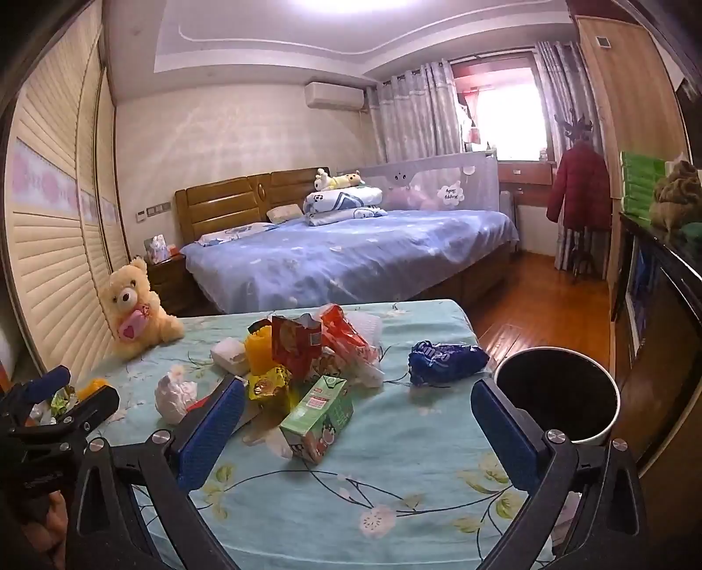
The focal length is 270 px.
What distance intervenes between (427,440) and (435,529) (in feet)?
0.326

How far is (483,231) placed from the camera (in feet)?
4.920

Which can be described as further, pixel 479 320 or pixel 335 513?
pixel 479 320

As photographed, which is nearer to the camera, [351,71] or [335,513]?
[335,513]

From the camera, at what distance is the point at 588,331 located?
4.191 ft

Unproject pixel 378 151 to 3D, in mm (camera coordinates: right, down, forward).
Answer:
(270, -1824, 2946)

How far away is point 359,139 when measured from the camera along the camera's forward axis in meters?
3.101

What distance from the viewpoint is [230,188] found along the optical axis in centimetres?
220.1

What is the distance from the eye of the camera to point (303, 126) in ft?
8.468

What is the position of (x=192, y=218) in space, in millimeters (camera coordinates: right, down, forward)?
(-1452, -746, 2020)

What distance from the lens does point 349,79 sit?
8.089ft

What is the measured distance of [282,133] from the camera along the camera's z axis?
2441mm

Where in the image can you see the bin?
(557, 401)

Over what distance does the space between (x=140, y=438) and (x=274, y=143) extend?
2.938 meters

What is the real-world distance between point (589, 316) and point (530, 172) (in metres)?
1.497

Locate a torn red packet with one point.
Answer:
[296,346]

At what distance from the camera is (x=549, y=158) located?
1.806 meters

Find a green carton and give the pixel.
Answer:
[318,421]

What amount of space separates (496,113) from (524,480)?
3.390 metres

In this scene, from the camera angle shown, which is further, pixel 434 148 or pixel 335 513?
pixel 434 148

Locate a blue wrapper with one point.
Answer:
(445,361)
